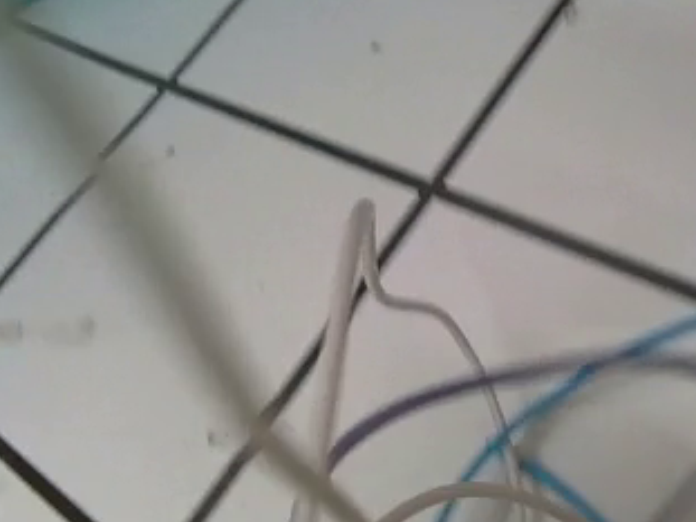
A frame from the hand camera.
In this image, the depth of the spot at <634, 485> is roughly 14.5 cm.
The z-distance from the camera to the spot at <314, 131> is 22.5 cm.
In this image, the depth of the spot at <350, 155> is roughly 21.5 cm.
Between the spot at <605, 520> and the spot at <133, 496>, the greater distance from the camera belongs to the spot at <133, 496>.
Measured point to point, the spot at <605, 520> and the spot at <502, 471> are 2.1 cm apart.
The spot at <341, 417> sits 17.8 cm from the camera.
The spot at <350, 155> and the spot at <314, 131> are 1.5 cm apart.
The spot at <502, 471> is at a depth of 15.7 cm.
